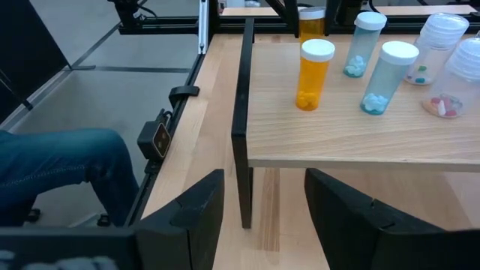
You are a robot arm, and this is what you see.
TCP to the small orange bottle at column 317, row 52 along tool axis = 10.9 centimeters
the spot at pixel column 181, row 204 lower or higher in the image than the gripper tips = lower
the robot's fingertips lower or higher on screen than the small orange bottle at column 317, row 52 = lower
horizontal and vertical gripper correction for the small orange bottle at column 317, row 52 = 5.0 centimeters to the right, 5.0 centimeters up
